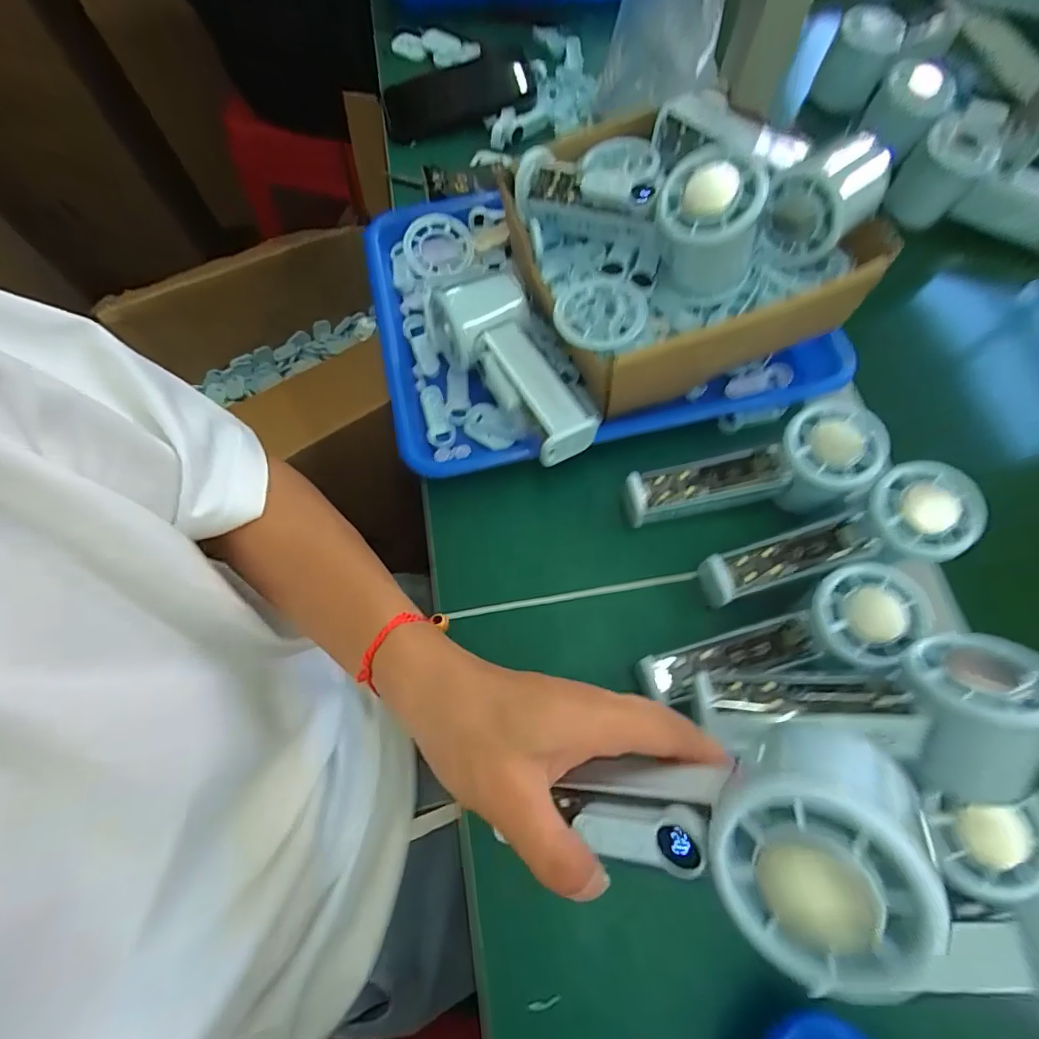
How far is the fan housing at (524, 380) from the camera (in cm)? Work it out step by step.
Endpoints: (457, 281), (566, 461)
Actual size ≈ 15.0 cm
Size in pixels = √((566 − 457)² + (461 − 281)²) = 210 px
Focal length ≈ 500 px
Distance = focal length × actual size ÷ size in pixels = 500 × 15.0 ÷ 210 = 35.7 cm
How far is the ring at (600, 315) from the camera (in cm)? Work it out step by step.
Endpoints: (552, 315), (649, 315)
Actual size ≈ 6.3 cm
Size in pixels = 649 − 552 = 97 px
Distance = focal length × actual size ÷ size in pixels = 500 × 6.3 ÷ 97 = 32.5 cm
